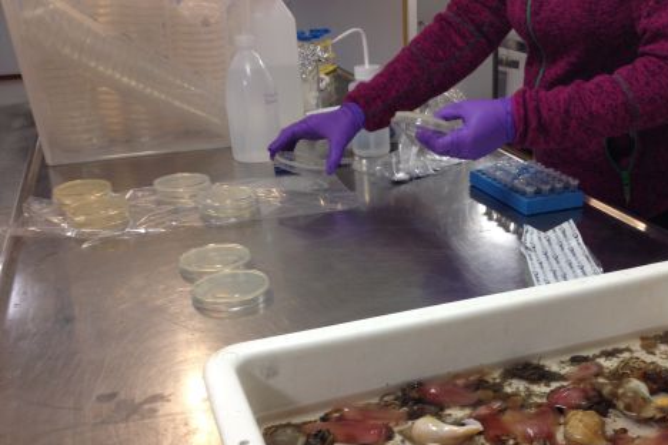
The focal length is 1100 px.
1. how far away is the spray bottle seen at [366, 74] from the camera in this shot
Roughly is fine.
1.6 m
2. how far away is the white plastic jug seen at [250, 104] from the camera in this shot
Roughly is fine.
1.5 m
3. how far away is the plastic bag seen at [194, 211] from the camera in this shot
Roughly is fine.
1.3 m
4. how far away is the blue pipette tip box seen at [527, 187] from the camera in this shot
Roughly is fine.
1.3 m
